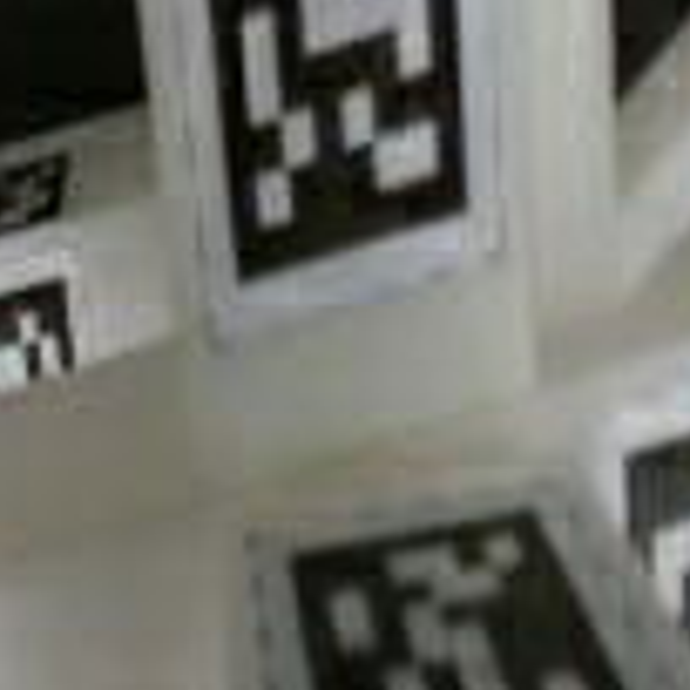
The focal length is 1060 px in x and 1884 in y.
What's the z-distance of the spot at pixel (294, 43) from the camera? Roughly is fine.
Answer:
0.09 metres
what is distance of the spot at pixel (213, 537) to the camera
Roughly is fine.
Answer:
0.09 metres
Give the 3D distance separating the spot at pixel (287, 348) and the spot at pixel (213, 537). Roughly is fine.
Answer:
0.01 metres
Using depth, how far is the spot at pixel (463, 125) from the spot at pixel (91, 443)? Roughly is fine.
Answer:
0.04 metres
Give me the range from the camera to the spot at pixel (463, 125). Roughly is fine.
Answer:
0.09 metres
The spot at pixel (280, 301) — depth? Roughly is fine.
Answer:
0.09 metres
